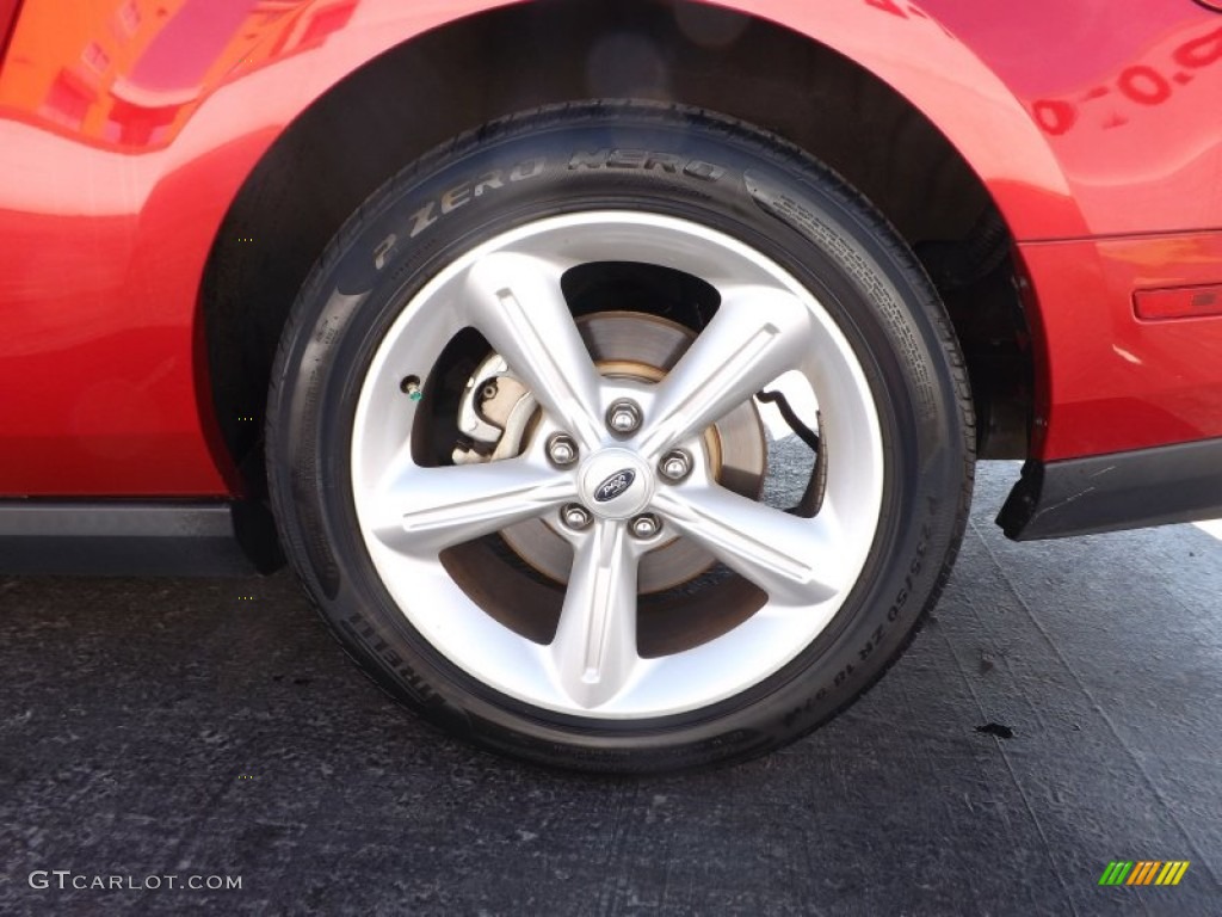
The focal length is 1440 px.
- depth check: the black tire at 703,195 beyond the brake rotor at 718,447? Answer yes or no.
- No.
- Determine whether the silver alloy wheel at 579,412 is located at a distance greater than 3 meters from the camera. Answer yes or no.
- No.
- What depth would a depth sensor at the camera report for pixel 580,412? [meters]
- 1.39 meters.
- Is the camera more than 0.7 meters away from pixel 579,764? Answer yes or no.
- Yes.
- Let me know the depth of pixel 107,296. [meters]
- Around 1.33 meters.
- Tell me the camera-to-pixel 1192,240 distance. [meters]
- It's 1.30 meters away.
